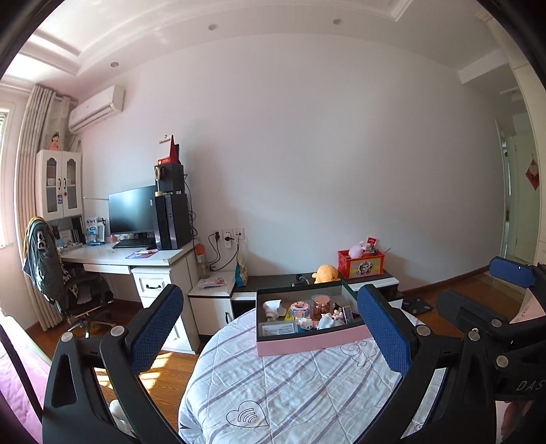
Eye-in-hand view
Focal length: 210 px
- Is the striped quilted cloth at pixel (290, 386) more than 50 centimetres from where the picture was taken?
- no
- How do point (360, 109) and the rose-gold jar at pixel (321, 305) compare, which is closer to the camera?
- the rose-gold jar at pixel (321, 305)
- What's the depth to the pink outer wall at pixel (307, 345)? I need it in cm.
- 40.3 centimetres
- Please tell me the depth of the pink-and-blue bead block at pixel (300, 309) as seen from the camera. I need it in cm.
- 50.8 centimetres
- When you look at this picture and think about how far things are from the camera, which would you say is nearer, point (105, 321) or point (337, 396)?
- point (337, 396)
- Estimate the distance from the camera to point (376, 372). I need it in cm.
- 29.7 centimetres
- depth from camera for point (268, 336)
I need it in cm.
- 39.8 centimetres
